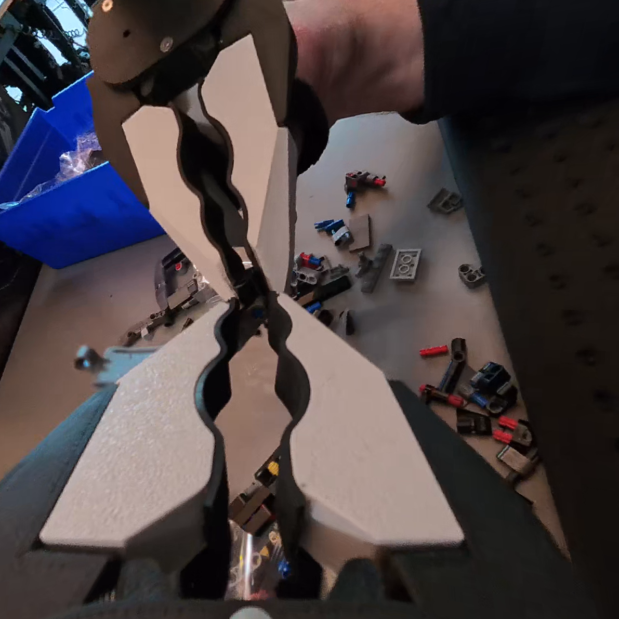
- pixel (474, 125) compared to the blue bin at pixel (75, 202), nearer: pixel (474, 125)
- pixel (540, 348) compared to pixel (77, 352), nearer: pixel (540, 348)
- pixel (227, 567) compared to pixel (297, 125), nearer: pixel (297, 125)
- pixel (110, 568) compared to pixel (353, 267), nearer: pixel (110, 568)
